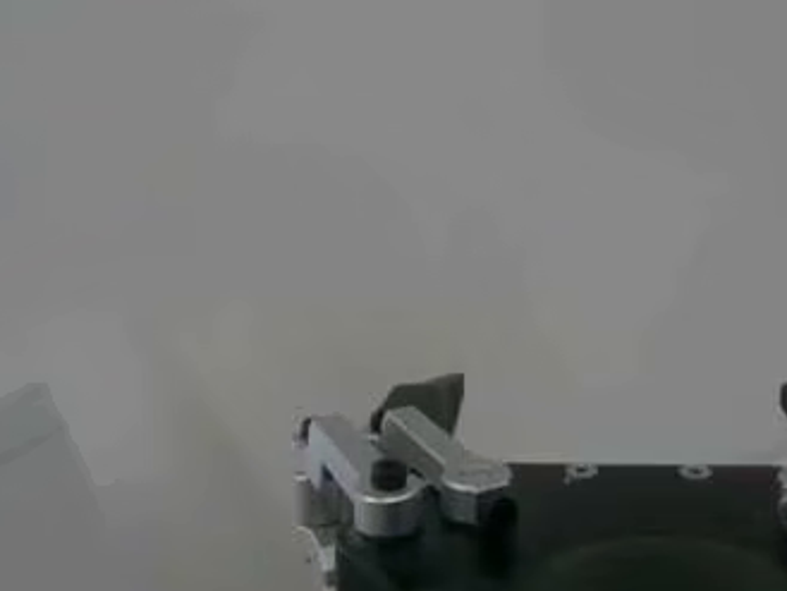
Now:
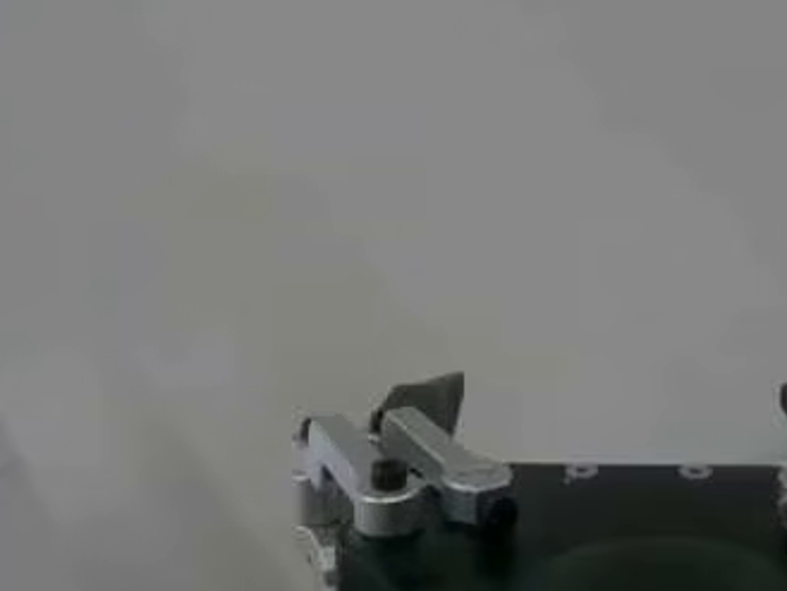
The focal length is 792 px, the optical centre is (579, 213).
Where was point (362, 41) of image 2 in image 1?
[404, 16]
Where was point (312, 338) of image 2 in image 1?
[348, 311]
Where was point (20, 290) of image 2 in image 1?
[63, 257]
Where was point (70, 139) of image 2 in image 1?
[115, 109]
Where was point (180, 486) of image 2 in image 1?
[215, 455]
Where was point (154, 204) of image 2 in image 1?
[195, 174]
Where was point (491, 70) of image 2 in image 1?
[531, 46]
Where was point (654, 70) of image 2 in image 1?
[693, 49]
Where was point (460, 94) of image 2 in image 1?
[500, 70]
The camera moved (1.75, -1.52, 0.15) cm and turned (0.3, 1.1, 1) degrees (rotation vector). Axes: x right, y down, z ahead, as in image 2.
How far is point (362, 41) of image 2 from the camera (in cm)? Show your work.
In image 1: (404, 16)
Lens distortion: small
Without the rotation = (404, 16) rotated by (-0.3, -1.1, -1) degrees = (385, 23)
Disparity in x = 385 − 362 = 23 px
Pixels from centre = 385 − 579 = -194 px
Depth = (focal length × move right − pixels from centre × move ahead) ÷ disparity = (792 × 1.75 − (-194) × 0.15) ÷ 23 = (1386 − (-29.1)) ÷ 23 = 1415.1 ÷ 23 = 61.5 cm
